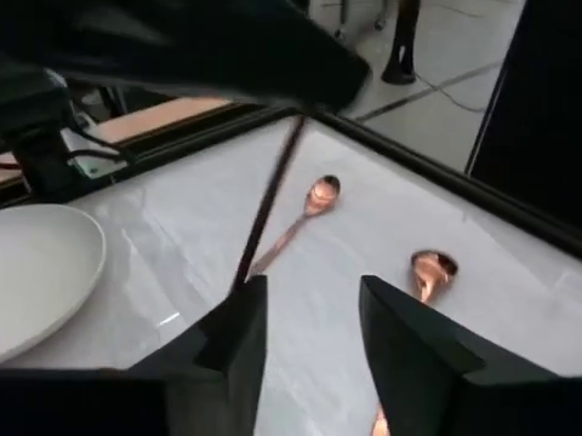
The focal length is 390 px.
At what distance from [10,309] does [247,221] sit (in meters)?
0.23

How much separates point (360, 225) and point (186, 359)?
1.209 feet

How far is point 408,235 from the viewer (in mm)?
403

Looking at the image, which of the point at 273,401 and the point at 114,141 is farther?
the point at 114,141

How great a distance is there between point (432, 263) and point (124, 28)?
32.7 cm

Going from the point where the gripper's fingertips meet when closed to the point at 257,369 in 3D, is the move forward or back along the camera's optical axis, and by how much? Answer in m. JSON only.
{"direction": "back", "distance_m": 0.026}

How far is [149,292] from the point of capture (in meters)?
0.35

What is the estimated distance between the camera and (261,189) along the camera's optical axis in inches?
18.53

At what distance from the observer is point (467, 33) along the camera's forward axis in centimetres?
353.7

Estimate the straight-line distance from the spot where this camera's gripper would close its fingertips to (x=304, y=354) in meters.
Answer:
0.21

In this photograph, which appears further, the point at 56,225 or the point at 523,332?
the point at 56,225

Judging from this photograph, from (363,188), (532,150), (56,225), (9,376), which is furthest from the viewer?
(532,150)

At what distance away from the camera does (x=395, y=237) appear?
401mm

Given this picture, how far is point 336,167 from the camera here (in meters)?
0.50

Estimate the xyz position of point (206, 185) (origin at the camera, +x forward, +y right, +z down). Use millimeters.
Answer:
(479, -104, -40)

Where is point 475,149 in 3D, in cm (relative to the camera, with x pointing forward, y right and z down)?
(156.4, 72.8, -27.1)

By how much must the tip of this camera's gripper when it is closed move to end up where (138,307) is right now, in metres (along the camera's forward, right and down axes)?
(0.231, -0.141, 0.060)

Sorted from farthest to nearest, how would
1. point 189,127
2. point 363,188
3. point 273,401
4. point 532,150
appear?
point 532,150
point 189,127
point 363,188
point 273,401

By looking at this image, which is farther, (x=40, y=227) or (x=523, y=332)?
(x=40, y=227)

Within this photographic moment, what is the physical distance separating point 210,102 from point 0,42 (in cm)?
56.0

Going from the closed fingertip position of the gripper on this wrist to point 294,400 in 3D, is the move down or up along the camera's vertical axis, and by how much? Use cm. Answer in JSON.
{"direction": "down", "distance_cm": 11.0}

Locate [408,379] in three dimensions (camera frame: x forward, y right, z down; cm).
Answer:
(7.5, 2.2, 3.1)

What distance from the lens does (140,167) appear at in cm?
49.8

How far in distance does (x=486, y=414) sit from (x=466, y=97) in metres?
2.89

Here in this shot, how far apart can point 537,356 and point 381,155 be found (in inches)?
11.85

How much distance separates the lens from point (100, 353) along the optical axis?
0.30 metres

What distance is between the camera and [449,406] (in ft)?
0.20
